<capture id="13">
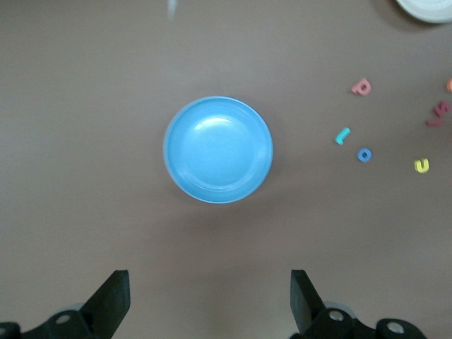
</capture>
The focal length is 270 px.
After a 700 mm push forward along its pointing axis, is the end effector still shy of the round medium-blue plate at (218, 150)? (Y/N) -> N
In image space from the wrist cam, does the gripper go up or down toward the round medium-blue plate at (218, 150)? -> up
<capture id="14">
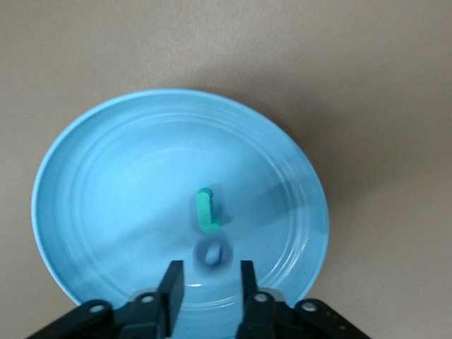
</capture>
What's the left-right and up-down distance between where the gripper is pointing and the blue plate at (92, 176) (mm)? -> 83 left, 57 up
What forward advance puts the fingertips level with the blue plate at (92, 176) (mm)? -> 28
